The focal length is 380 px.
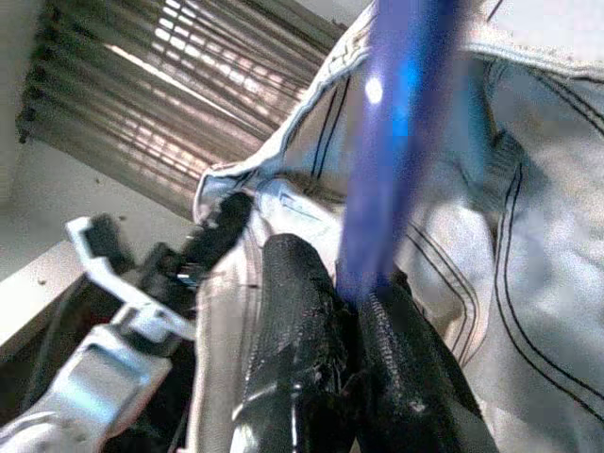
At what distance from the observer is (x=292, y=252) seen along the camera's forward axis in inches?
3.15

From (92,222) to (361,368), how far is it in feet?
0.926

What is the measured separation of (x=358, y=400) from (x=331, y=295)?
1.8 centimetres

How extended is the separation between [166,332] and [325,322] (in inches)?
9.85

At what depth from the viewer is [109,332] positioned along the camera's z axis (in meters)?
0.279

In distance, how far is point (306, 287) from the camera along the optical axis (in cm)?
7.0

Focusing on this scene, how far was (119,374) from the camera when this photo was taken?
27.2 centimetres

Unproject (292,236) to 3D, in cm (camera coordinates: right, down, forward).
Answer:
(-0.3, 0.3, 8.8)

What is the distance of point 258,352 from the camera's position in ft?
0.204

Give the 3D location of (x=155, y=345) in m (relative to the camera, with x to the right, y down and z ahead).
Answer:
(-0.111, 0.091, 0.285)

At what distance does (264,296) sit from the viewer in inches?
2.90

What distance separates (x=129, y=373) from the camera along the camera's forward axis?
275 millimetres

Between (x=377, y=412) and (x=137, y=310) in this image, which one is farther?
(x=137, y=310)

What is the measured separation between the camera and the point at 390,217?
6.8 centimetres

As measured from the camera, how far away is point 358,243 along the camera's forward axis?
0.073 metres

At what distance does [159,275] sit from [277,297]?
0.761 feet

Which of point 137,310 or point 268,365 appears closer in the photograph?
point 268,365

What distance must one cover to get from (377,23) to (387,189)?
0.032 meters

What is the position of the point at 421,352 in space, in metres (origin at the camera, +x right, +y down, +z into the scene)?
(0.019, 0.021, 0.062)
